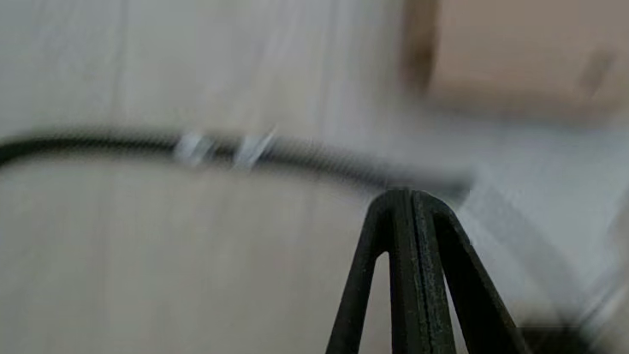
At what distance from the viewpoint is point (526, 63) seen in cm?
50.7

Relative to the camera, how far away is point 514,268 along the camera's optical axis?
64.8 centimetres

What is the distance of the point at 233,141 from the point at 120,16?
0.549 feet

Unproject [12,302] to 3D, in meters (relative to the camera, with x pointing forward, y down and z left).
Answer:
(0.609, 0.135, 0.322)

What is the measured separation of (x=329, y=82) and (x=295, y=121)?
5.6 cm

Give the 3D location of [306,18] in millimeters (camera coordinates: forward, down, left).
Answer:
(618, -168, 7)

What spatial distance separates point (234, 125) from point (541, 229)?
14.88 inches

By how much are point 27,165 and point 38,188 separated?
0.03 metres

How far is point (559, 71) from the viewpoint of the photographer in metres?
0.51

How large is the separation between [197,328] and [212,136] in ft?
0.70

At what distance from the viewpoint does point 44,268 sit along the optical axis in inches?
24.02

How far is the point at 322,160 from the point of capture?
2.050 feet

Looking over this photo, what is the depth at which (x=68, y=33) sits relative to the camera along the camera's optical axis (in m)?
0.60

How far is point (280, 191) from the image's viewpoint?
2.047 feet

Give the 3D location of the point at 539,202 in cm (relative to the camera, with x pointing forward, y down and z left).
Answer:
(64.7, 3.1, -27.0)

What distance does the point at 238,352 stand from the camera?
24.75 inches

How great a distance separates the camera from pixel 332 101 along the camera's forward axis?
24.59 inches

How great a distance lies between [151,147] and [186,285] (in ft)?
0.50
